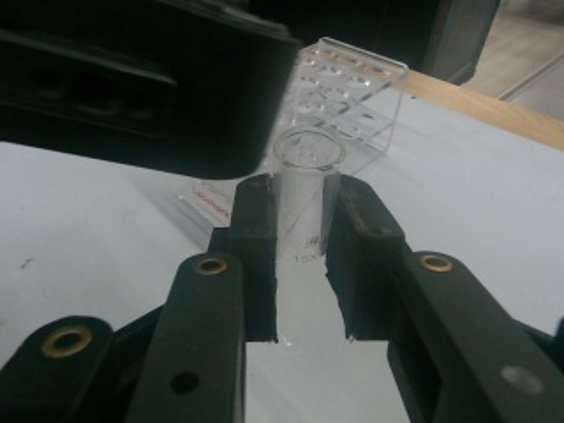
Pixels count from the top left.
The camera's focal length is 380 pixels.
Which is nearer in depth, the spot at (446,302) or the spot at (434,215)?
spot at (446,302)
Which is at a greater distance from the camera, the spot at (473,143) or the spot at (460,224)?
spot at (473,143)
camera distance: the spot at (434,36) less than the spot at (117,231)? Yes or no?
no
